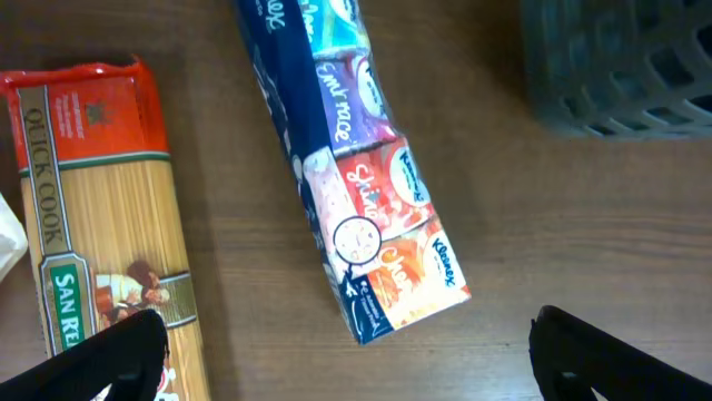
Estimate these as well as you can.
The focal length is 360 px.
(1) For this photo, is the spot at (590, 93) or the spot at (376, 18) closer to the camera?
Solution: The spot at (590, 93)
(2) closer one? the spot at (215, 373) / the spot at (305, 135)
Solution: The spot at (305, 135)
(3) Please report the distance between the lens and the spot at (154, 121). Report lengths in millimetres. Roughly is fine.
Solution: About 225 mm
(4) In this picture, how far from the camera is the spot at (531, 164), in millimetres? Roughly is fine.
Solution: About 286 mm
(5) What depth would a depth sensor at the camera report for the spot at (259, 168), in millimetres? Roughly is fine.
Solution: About 257 mm
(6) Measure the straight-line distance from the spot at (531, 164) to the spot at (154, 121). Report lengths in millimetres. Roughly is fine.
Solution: About 273 mm
